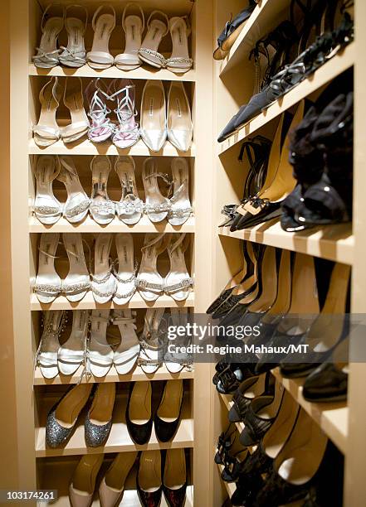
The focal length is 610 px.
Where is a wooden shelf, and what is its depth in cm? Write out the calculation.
Location: (115, 74)
Opposite edges: (29, 70), (195, 75)
Size in pixels = sqrt((195 - 29)^2 + (75 - 70)^2) = 166 px
Physical size ≈ 49.1 cm
Distance = focal length * physical size / size in pixels = 610 * 49.1 / 166 = 180.4 cm
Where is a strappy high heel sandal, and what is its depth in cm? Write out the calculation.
Location: (124, 269)
Opposite edges: (124, 304), (125, 233)
Size in pixels = sqrt((125 - 124)^2 + (304 - 233)^2) = 71 px
Physical size ≈ 22.6 cm
Distance = focal length * physical size / size in pixels = 610 * 22.6 / 71 = 194.2 cm
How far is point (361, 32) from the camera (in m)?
1.103
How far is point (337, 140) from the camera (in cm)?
114.8
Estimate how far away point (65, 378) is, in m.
1.833
